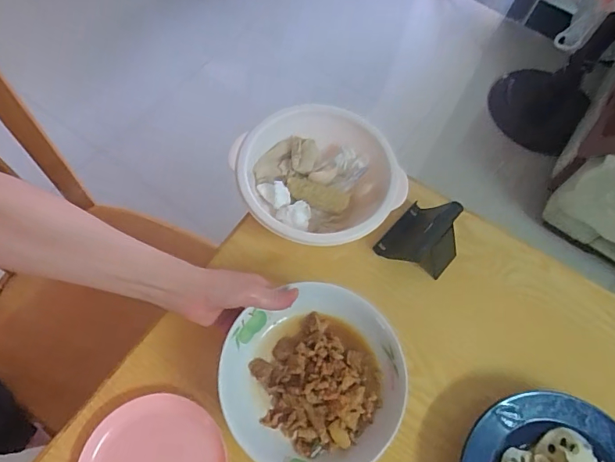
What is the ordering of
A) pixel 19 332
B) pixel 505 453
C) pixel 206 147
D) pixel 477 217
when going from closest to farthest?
pixel 505 453 → pixel 477 217 → pixel 19 332 → pixel 206 147

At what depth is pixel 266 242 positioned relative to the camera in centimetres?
58.0

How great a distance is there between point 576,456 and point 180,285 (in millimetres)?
438

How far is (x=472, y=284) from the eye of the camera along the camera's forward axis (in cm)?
57.6

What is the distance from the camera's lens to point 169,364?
0.504 m

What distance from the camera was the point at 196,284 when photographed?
0.434m

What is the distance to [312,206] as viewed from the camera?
0.595 meters

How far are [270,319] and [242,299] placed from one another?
0.045 meters

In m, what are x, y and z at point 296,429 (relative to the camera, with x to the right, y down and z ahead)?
(-0.011, 0.193, 0.436)

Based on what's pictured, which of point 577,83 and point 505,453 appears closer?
point 505,453

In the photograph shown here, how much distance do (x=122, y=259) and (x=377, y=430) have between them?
0.964 feet

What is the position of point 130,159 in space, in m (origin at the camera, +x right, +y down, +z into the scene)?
(-0.655, -0.264, 1.614)

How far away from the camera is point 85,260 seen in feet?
1.279

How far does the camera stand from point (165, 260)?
1.398 ft

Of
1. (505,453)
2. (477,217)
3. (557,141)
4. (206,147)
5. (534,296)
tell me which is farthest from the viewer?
(557,141)

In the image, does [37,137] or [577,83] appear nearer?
[37,137]

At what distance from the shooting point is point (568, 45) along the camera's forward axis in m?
1.401

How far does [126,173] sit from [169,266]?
1124 millimetres

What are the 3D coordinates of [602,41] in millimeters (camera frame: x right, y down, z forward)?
(927, -596, 1391)

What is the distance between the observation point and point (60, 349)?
2.970 feet

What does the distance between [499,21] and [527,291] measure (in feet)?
5.469

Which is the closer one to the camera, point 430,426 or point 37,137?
point 430,426

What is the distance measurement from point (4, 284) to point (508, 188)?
1.632 metres
